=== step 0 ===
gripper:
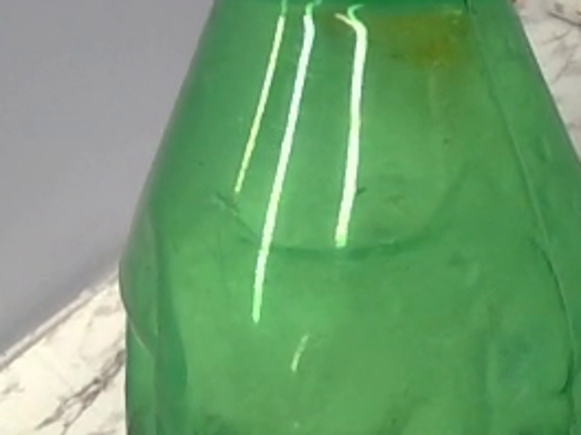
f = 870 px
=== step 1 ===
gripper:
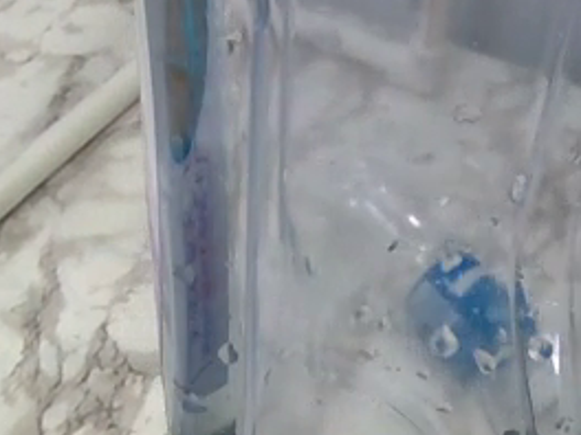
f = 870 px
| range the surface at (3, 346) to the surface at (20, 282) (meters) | 0.053 |
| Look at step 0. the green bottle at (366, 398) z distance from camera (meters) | 0.070 |
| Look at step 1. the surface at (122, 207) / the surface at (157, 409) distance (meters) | 0.178 |
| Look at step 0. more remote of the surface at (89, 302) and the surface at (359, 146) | surface at (89, 302) |
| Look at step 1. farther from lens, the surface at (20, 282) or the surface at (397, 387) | surface at (20, 282) |
